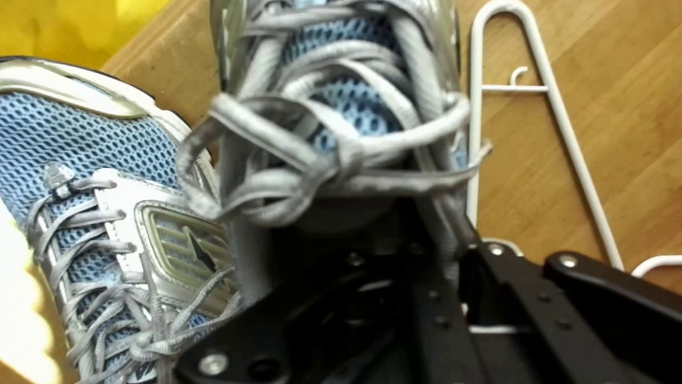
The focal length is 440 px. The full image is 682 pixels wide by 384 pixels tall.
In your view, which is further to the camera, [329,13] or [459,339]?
[329,13]

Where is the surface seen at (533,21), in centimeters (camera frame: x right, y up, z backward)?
(12.7, 11.3, -28.5)

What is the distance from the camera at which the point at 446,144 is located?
108mm

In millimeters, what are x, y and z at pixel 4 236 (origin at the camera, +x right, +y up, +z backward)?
(-215, -28, -283)

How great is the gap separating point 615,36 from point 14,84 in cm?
36.2

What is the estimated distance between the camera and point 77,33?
0.452 m

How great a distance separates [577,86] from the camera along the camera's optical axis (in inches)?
11.86

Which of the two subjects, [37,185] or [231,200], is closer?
[231,200]

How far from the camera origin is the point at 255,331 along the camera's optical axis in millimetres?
94

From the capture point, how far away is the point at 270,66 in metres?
0.114

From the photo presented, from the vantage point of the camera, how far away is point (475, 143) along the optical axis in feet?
0.978

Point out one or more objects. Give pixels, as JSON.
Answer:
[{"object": "hanger", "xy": [574, 144]}]

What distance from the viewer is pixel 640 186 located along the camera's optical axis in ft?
1.057

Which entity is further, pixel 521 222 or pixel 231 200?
pixel 521 222

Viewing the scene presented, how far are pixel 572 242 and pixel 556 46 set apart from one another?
0.474ft

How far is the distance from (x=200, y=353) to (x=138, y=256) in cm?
14.5

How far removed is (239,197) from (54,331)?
0.273 metres

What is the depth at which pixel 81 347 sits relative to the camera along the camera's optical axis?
19.6 centimetres
